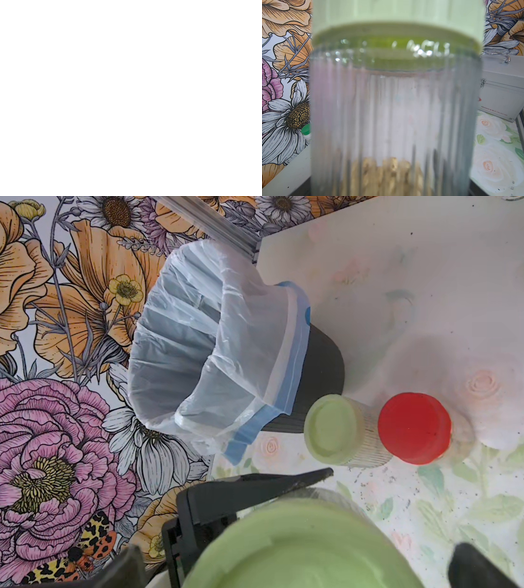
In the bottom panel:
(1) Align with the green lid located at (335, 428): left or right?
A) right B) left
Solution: A
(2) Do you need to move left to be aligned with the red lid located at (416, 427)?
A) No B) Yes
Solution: A
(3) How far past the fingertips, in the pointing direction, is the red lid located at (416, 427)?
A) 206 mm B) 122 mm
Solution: A
